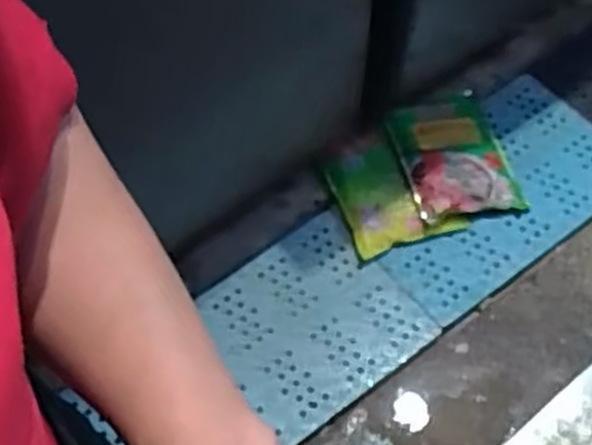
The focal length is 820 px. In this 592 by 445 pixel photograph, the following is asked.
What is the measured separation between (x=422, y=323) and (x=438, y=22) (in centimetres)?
47.5

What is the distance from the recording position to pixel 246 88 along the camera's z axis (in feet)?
4.885

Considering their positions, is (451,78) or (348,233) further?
(451,78)

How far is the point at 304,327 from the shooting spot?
4.393ft

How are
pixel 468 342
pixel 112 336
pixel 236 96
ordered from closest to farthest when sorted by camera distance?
1. pixel 112 336
2. pixel 468 342
3. pixel 236 96

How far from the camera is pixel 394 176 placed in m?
1.457

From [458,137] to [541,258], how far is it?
0.830ft

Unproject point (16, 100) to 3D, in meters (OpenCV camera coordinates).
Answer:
(-0.097, -0.042, 0.281)

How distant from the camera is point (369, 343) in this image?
1.323 m

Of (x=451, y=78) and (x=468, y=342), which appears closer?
(x=468, y=342)

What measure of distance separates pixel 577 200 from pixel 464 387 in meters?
0.416

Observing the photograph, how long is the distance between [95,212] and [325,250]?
106.1cm

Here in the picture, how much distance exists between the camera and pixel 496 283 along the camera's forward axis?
1.390m

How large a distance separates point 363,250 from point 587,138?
48.0cm

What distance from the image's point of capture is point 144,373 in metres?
0.331

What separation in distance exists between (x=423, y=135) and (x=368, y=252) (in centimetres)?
23.8

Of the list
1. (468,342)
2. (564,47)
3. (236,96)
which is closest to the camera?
(468,342)

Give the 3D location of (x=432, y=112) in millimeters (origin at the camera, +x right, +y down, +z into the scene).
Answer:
(243, -196, 1502)

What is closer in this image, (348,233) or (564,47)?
(348,233)

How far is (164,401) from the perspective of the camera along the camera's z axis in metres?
0.329

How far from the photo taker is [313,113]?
4.880 ft

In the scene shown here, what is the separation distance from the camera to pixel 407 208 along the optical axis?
1.422 m

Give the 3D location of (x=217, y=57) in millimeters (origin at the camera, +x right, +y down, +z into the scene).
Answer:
(-143, -298, 1486)
